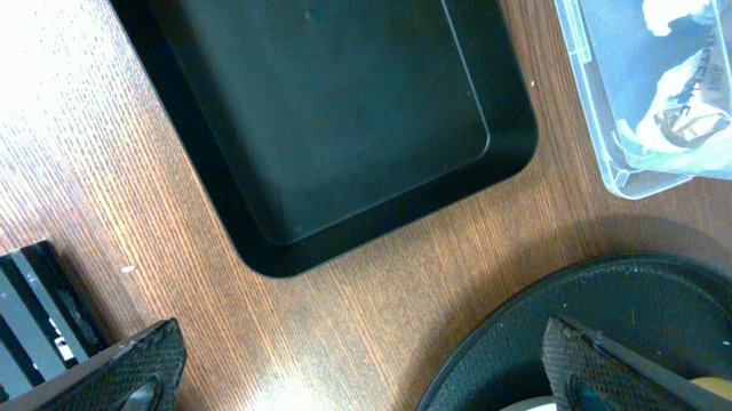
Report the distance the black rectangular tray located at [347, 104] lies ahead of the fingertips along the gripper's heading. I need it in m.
0.172 metres.

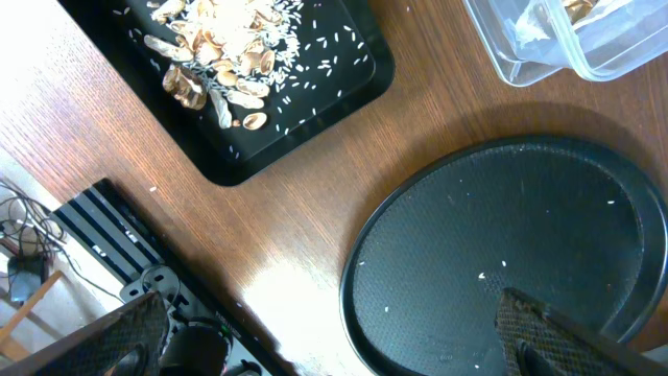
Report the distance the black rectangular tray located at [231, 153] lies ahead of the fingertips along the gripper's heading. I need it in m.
0.239 metres.

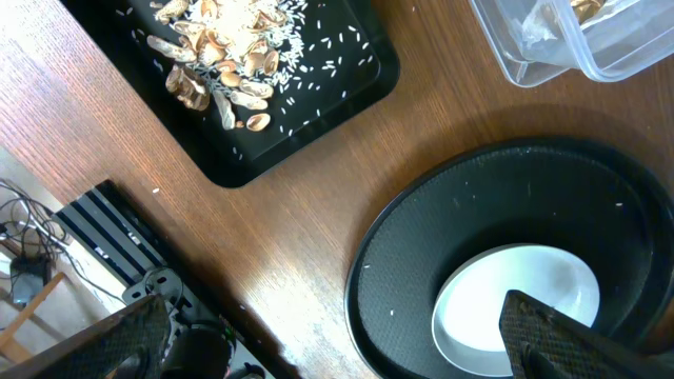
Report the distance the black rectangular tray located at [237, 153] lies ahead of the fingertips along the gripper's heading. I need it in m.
0.238 metres.

